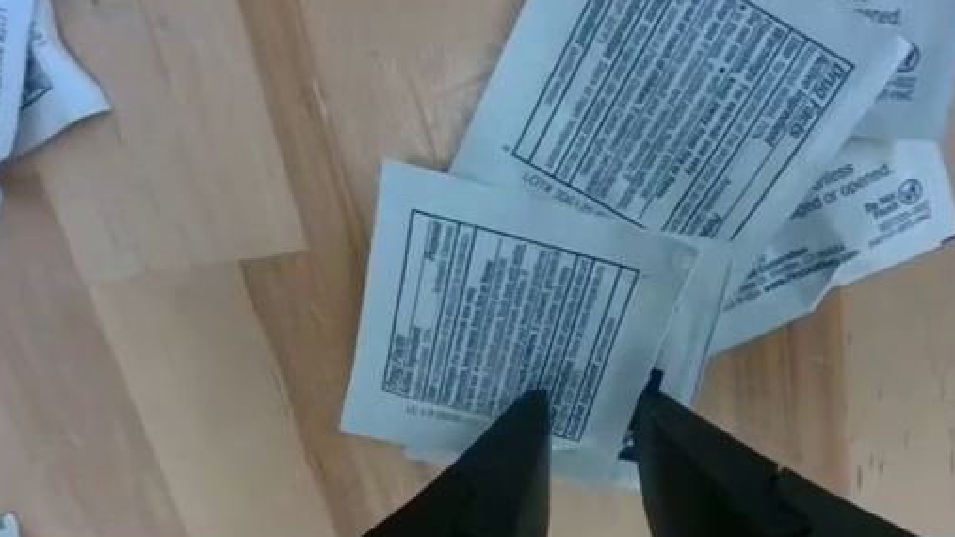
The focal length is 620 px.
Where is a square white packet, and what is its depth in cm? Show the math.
Position in the image: (513, 323)
Endpoints: (363, 298), (647, 373)
Size in pixels = √((647 − 363)² + (373 − 298)²) = 294 px
Real size ≈ 5.0 cm
Depth = focal length × real size ÷ size in pixels = 620 × 5.0 ÷ 294 = 10.5 cm
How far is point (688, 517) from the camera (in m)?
0.080
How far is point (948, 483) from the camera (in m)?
0.110
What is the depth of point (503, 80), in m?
0.092
